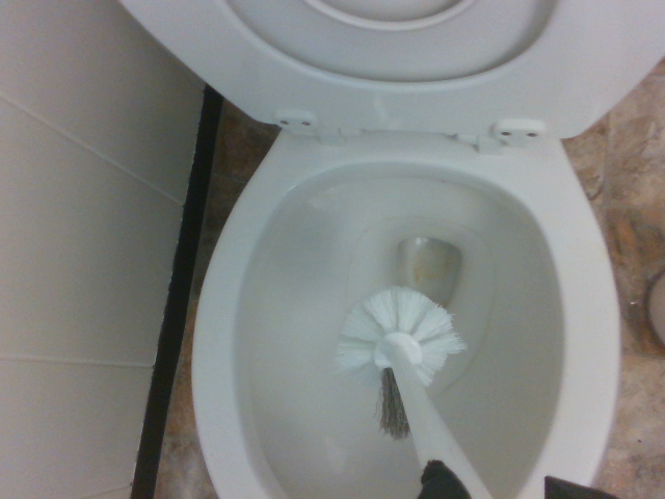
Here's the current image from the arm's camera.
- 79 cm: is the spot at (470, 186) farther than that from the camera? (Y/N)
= N
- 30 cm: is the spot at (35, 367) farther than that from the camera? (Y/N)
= Y
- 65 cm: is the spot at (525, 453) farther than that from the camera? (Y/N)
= N
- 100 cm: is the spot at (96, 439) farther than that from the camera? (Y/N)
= N
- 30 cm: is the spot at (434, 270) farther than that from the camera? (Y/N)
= Y
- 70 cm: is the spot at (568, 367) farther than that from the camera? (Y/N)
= N
